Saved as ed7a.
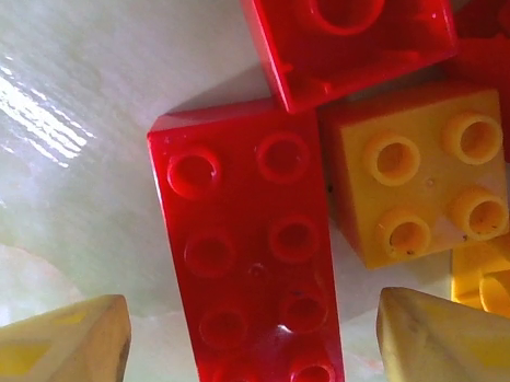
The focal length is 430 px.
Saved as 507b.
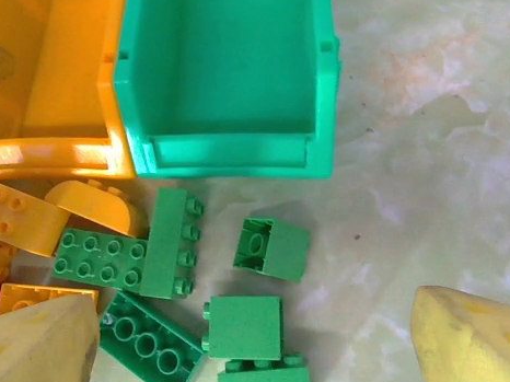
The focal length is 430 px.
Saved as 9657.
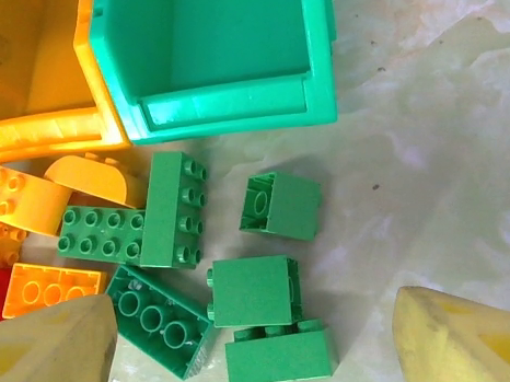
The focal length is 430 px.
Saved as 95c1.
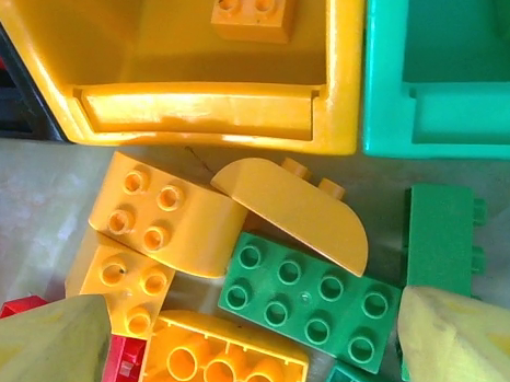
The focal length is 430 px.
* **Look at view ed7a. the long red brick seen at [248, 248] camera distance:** 0.09m
